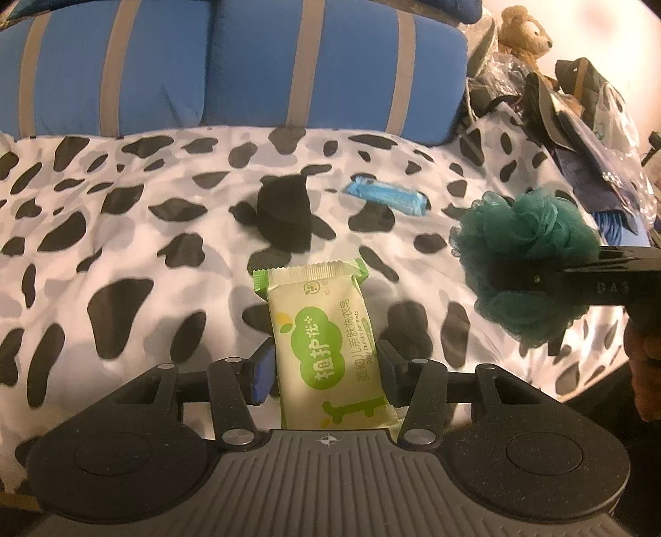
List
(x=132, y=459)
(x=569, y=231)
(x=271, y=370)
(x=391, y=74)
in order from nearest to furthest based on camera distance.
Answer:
(x=132, y=459), (x=271, y=370), (x=569, y=231), (x=391, y=74)

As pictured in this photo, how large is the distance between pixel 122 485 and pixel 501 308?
8.25 inches

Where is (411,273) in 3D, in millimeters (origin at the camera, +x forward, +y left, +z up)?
(378, -105, 2)

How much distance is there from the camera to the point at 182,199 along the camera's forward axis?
0.389 m

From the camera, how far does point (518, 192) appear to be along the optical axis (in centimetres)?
56.3

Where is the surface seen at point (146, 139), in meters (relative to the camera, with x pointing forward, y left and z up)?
(0.480, 0.353, 0.265)

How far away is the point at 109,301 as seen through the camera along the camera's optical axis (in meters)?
0.257

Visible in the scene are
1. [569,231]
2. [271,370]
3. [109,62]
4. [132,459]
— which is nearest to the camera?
[132,459]

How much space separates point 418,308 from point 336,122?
1.487ft

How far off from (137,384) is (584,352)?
635 millimetres

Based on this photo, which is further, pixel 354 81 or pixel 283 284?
pixel 354 81

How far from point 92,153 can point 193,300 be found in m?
0.445

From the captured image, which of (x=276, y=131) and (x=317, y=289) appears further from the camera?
(x=276, y=131)

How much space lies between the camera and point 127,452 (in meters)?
0.048

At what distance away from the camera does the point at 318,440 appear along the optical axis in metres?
0.061

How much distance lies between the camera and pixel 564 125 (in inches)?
21.33

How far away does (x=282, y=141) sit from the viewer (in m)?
0.555

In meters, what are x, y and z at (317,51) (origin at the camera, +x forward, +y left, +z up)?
(0.491, 0.021, 0.443)

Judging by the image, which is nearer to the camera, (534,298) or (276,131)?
(534,298)

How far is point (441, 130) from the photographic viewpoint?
66.1 centimetres

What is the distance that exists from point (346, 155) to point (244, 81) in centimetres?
25.6

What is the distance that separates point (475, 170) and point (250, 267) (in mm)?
571

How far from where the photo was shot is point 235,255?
0.347 metres
